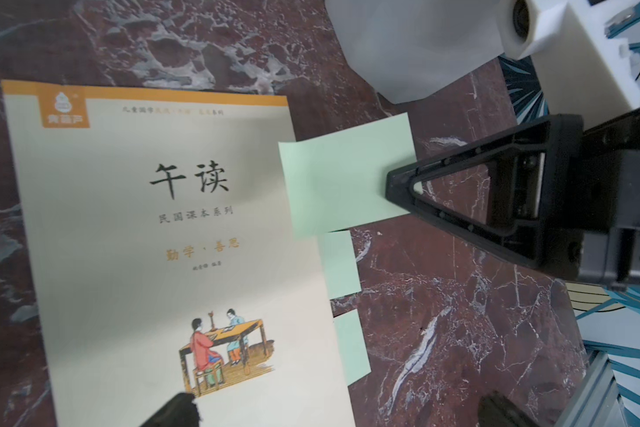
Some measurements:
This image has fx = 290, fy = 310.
(1) teleop check: sideways distance from claw to the book (metres)? Roughly is fine. Digits only. Positive means right.
Solution: -0.10
(2) Calculate the gripper-frame translation, excluding approach, that aligns the gripper with the pale green paper sticky note near (336, 166). I need it in metres. Roughly is fine. Digits only. Positive means right and down.
Solution: 0.00, -0.05
(3) Going 0.06 m along the direction the fingers point: short of the pale green paper sticky note near (336, 166) still? True or false?
Solution: True.
(4) what depth is the book at
I need it in metres. Roughly is fine. Digits only.
Solution: 0.19
